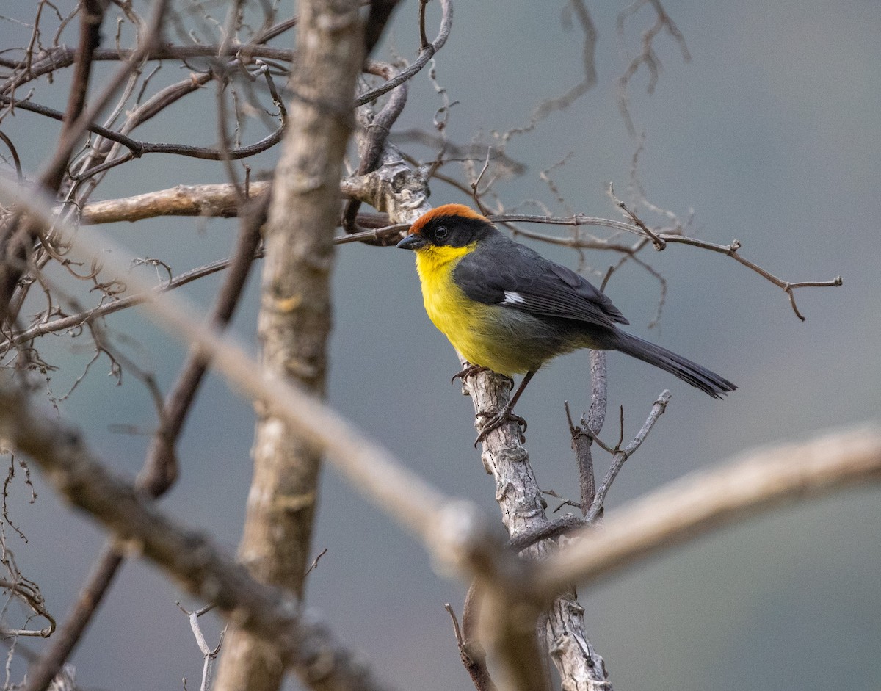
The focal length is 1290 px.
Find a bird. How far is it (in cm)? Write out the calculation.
Location: (519, 304)
Opposite edges: (397, 243), (719, 396)
Span in pixels = √((719 − 397)² + (396 − 243)²) = 357 px
Real span ≈ 16.7 cm
Depth = focal length × real span ÷ span in pixels = 1290 × 16.7 ÷ 357 = 60.3 cm
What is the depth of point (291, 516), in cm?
31.9
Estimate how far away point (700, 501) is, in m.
0.281
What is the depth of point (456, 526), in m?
0.281
